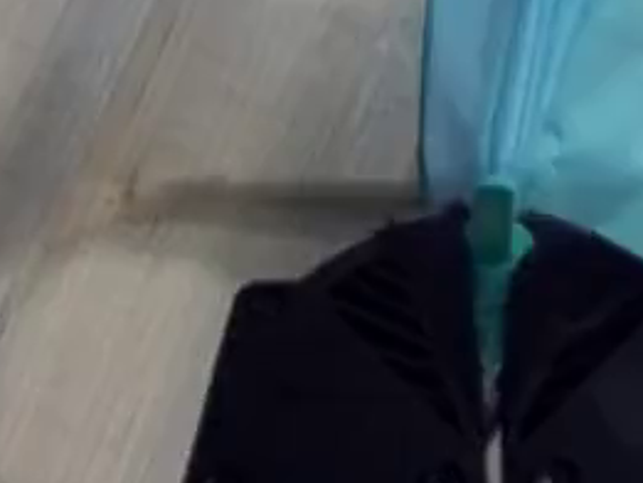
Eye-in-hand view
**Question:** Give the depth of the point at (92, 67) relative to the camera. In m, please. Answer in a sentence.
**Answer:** Looking through the camera, the point at (92, 67) is about 0.285 m away.

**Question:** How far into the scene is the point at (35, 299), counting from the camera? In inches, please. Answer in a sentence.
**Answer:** The distance between the lens and the point at (35, 299) is 11.6 in.

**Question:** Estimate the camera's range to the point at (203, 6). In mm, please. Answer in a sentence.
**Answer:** The point at (203, 6) lies at roughly 281 mm from the camera.

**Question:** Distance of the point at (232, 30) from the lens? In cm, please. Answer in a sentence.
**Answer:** The point at (232, 30) is at a depth of 28.1 cm.

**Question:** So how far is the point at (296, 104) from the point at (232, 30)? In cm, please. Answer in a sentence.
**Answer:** From the point at (296, 104) to the point at (232, 30) it is 3.0 cm.

